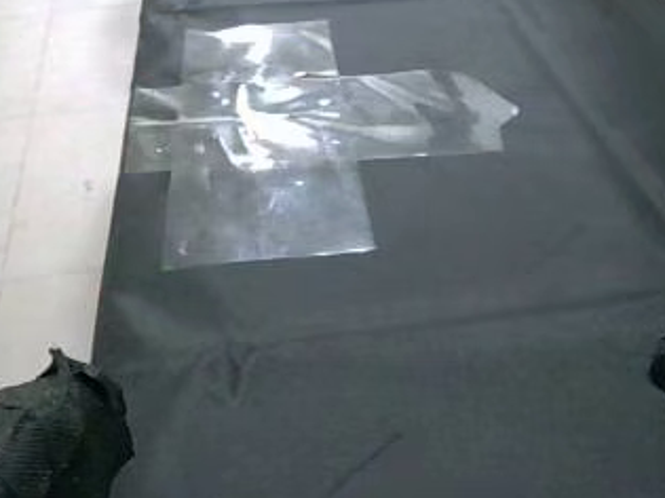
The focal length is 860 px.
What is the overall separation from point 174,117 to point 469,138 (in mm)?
101

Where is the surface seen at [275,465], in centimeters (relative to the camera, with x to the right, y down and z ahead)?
(-1.2, 4.5, 17.6)

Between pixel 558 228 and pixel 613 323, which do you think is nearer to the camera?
pixel 613 323

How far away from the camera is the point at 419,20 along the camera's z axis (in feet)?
1.160

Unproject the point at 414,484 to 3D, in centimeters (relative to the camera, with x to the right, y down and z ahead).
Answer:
(1.6, 4.8, 17.2)

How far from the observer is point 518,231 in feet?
0.786

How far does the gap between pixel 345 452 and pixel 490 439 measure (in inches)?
1.23

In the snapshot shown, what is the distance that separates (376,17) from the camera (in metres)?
0.356

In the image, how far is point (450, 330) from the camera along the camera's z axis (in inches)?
8.18

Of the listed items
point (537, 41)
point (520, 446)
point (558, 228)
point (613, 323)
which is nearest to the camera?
point (520, 446)

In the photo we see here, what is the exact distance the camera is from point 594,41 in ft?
1.103

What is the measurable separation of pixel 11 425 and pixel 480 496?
0.369 feet

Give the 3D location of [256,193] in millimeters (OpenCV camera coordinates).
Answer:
(-23, -17, 259)

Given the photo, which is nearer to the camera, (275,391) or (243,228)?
(275,391)

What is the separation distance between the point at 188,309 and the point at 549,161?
123 mm

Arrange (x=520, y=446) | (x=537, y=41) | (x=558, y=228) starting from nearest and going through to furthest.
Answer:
(x=520, y=446) < (x=558, y=228) < (x=537, y=41)

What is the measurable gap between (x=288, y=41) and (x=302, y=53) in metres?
0.013

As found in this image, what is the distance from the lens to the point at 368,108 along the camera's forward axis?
29.8 centimetres

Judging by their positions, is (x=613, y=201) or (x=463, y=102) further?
(x=463, y=102)

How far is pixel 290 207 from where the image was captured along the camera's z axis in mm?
252

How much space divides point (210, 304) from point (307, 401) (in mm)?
43

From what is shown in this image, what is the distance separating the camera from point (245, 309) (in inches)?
8.52

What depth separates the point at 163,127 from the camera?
0.958 ft
